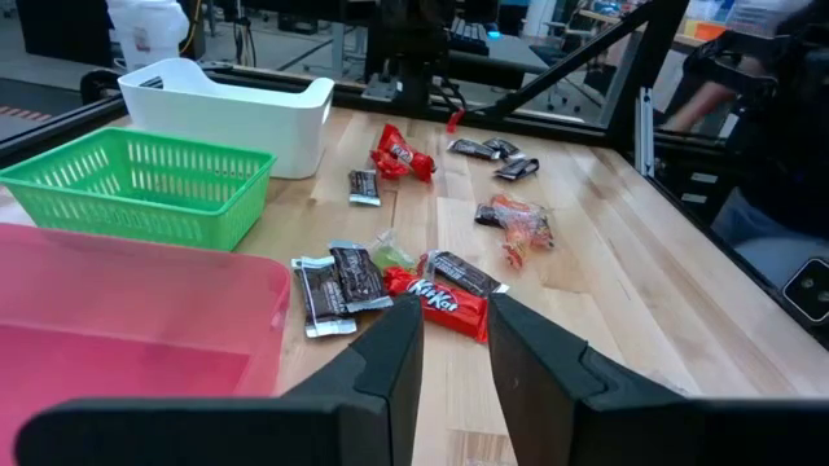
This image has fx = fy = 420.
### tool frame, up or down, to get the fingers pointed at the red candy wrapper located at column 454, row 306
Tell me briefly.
Go down.

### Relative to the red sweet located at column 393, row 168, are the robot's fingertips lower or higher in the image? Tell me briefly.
In the image, the robot's fingertips appear lower than the red sweet located at column 393, row 168.

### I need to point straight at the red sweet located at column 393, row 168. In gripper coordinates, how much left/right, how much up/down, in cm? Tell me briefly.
Move 4.0 cm to the left and 3.6 cm down.

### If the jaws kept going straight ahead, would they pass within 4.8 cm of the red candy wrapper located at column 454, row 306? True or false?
false

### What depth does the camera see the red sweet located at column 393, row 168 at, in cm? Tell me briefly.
The depth is 48.0 cm.

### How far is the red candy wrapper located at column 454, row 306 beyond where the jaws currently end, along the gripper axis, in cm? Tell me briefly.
16.5 cm or so.

